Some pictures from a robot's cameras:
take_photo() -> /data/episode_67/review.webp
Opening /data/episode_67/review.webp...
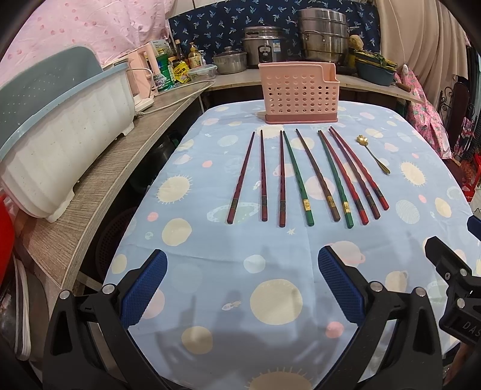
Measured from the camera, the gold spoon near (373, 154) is 291 millimetres away.
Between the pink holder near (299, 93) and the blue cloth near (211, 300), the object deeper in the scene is the pink holder.
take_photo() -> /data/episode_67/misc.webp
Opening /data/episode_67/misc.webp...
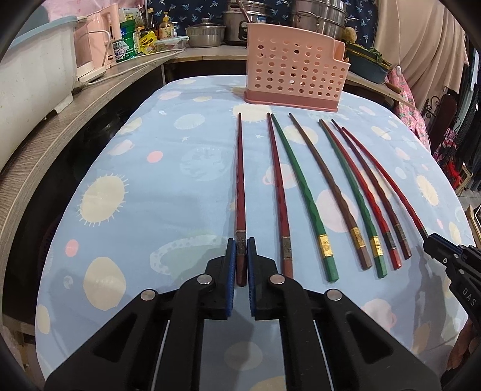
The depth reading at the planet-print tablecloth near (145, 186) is 169 millimetres.
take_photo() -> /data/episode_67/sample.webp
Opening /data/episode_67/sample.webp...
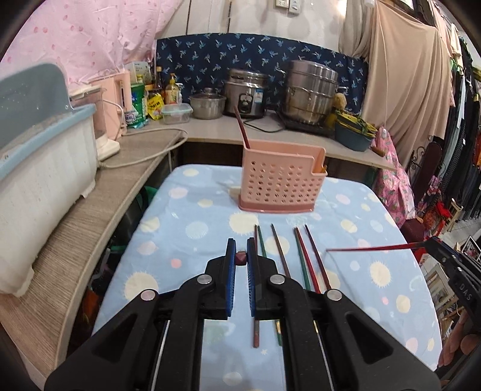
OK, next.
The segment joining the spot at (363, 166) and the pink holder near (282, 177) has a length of 778 millimetres.
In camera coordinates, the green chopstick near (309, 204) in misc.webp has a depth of 161 millimetres.
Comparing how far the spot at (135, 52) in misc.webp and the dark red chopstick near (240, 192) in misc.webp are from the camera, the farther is the spot at (135, 52) in misc.webp.
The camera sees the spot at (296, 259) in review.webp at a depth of 194 millimetres.
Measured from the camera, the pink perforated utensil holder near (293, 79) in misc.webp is 257 millimetres away.
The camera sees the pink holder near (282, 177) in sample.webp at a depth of 365 millimetres.
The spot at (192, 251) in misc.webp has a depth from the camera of 132 millimetres.
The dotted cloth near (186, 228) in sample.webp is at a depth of 356 millimetres.
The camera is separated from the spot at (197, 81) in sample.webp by 1049 millimetres.
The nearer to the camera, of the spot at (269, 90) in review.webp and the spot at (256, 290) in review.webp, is the spot at (256, 290) in review.webp.
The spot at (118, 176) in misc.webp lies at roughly 177 millimetres from the camera.
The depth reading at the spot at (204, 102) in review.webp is 806 millimetres.
